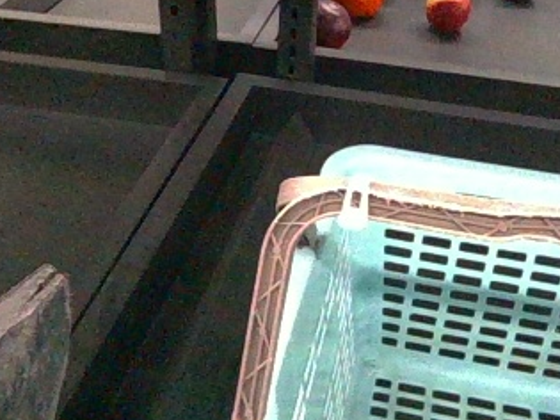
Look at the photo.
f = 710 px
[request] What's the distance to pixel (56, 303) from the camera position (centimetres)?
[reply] ~9.6 centimetres
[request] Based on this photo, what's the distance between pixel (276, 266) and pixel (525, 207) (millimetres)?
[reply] ~105 millimetres
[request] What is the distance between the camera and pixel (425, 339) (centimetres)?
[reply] ~58.1 centimetres
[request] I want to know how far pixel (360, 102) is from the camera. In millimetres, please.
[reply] ~837 millimetres
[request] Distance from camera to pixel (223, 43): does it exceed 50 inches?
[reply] no
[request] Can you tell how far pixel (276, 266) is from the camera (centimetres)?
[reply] ~30.4 centimetres
